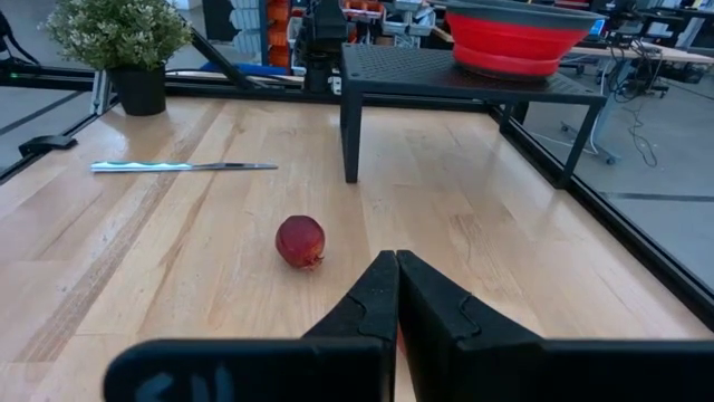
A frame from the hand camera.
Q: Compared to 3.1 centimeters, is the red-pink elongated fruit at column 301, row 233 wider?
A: Yes.
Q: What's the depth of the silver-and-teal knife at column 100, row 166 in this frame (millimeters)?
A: ~451 millimeters.
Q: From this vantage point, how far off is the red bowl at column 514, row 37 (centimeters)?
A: ~41.3 centimeters.
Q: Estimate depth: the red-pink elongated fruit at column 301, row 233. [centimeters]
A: ~33.0 centimeters.
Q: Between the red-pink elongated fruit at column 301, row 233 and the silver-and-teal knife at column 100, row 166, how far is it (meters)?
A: ~0.308 meters.
